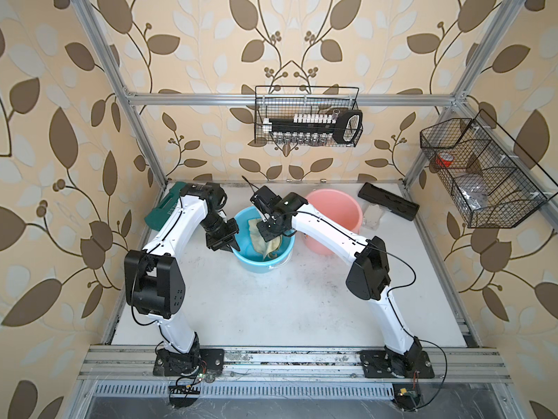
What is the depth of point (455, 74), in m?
0.88
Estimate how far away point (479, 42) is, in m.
0.81
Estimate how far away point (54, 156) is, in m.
0.65
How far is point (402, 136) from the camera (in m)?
1.07
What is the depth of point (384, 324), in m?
0.62
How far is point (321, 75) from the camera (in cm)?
87.7
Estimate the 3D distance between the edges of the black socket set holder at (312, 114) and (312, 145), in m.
0.11
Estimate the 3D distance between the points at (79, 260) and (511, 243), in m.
1.25
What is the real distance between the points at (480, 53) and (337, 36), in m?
0.46
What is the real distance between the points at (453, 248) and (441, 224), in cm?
11.5
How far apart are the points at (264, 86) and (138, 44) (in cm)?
41.8
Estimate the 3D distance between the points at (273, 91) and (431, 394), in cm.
104.8
